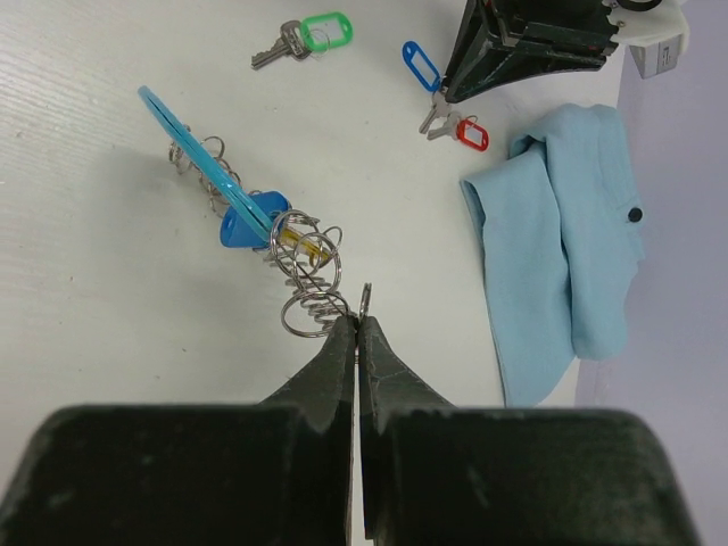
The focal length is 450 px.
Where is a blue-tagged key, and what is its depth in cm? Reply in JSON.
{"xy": [421, 65], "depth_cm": 38.0}
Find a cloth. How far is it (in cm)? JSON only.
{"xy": [557, 213], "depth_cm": 43.4}
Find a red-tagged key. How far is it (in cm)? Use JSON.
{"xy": [471, 133], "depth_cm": 42.5}
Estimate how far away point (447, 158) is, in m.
0.406
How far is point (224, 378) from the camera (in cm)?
28.0
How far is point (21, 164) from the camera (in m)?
0.211
